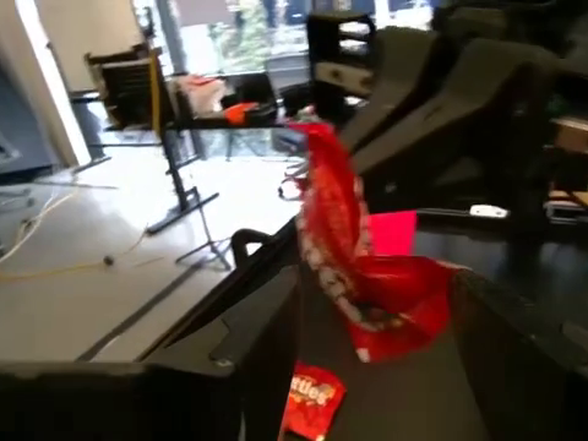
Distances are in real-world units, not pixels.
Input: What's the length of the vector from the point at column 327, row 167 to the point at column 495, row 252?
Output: 512 mm
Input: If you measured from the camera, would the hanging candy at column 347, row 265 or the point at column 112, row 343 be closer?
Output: the hanging candy at column 347, row 265
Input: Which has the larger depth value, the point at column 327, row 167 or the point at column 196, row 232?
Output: the point at column 196, row 232
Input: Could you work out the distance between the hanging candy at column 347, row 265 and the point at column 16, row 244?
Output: 3514 mm
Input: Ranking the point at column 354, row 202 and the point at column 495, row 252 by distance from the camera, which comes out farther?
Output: the point at column 495, row 252
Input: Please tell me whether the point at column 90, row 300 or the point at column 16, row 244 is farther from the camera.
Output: the point at column 16, row 244
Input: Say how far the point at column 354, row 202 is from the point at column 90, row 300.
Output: 2416 mm
